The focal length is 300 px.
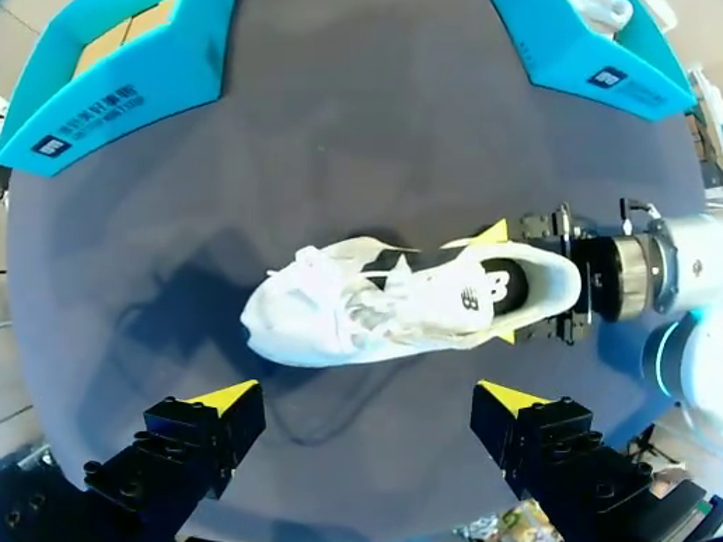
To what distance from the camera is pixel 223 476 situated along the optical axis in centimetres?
6.6

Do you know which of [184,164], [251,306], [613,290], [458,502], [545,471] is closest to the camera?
[545,471]

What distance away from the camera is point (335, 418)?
299mm

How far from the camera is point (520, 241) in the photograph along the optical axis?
245mm

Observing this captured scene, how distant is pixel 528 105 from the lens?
0.302 m

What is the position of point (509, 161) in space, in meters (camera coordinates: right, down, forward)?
(0.173, -0.130, 0.303)

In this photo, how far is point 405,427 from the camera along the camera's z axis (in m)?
0.304

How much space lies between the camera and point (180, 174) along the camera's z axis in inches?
11.08

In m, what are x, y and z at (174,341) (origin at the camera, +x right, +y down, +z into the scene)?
(-0.216, 0.080, 0.287)

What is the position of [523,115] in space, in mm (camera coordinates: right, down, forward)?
(206, -201, 302)

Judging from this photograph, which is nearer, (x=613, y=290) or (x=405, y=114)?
(x=613, y=290)

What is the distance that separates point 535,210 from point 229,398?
35.5cm

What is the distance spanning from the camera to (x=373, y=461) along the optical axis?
11.93 inches

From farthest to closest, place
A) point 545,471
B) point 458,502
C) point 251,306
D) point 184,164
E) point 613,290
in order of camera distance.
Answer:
point 458,502
point 184,164
point 251,306
point 613,290
point 545,471

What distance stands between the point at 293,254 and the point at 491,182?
0.229m

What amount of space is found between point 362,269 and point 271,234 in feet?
0.366

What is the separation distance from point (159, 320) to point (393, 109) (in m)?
0.358

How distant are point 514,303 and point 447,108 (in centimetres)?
22.9

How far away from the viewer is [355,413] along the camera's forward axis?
0.300m

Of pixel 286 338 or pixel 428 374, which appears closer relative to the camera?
pixel 286 338

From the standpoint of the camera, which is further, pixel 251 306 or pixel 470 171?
pixel 470 171

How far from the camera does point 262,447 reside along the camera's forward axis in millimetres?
296

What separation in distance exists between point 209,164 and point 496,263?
0.321m
